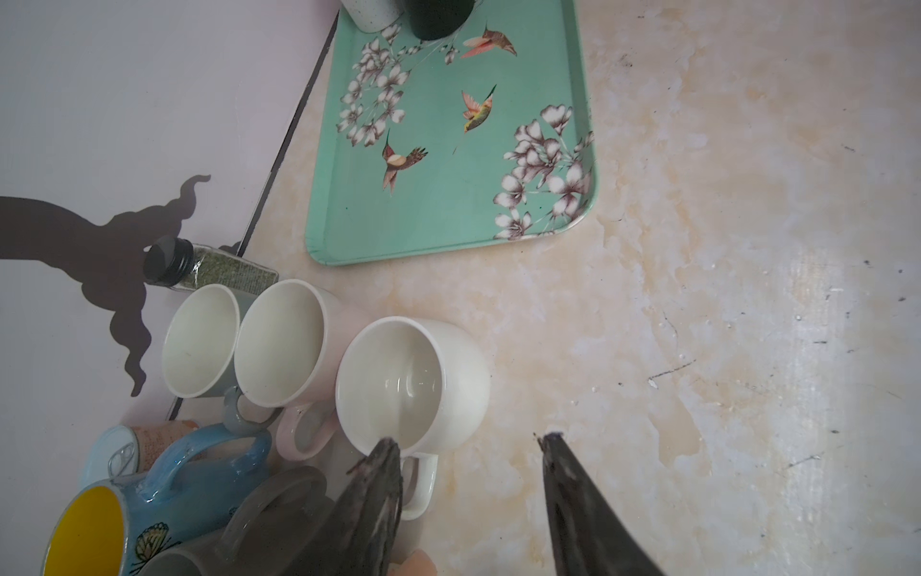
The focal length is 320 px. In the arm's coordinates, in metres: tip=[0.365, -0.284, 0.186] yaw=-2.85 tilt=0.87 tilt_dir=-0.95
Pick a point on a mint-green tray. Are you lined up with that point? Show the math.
Mint-green tray: pixel (516, 185)
Going straight down, the gripper lands at: (542, 420)
Gap right in the image ≈ -0.007 m
Gap up in the image ≈ 0.193 m
Image right, in the arm's axes = (cos(yaw), sin(yaw)) = (cos(-2.85), sin(-2.85)) = (-0.958, -0.287)
Image up, in the arm's axes = (-sin(yaw), cos(yaw)) = (0.287, -0.958)
Move = gap right × image right + gap up × image up = -0.007 × (-0.958, -0.287) + 0.193 × (0.287, -0.958) = (0.062, -0.183) m
Goal = tip + move = (0.365, -0.284) + (0.062, -0.183) = (0.427, -0.467) m
Length of the move = √(0.062² + (-0.183)²) = 0.193 m
Lined up (within 0.02 m)? 0.193 ≥ 0.02, so no
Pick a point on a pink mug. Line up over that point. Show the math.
Pink mug: pixel (299, 329)
Going straight down, the gripper lands at: (542, 420)
Gap right in the image ≈ -0.181 m
Gap up in the image ≈ 0.066 m
Image right, in the arm's axes = (cos(yaw), sin(yaw)) = (cos(-2.85), sin(-2.85)) = (-0.958, -0.287)
Image up, in the arm's axes = (-sin(yaw), cos(yaw)) = (0.287, -0.958)
Move = gap right × image right + gap up × image up = -0.181 × (-0.958, -0.287) + 0.066 × (0.287, -0.958) = (0.192, -0.011) m
Goal = tip + move = (0.365, -0.284) + (0.192, -0.011) = (0.557, -0.295) m
Length of the move = √(0.192² + (-0.011)²) = 0.192 m
Lined up already (within 0.02 m)? 0.192 ≥ 0.02, so no
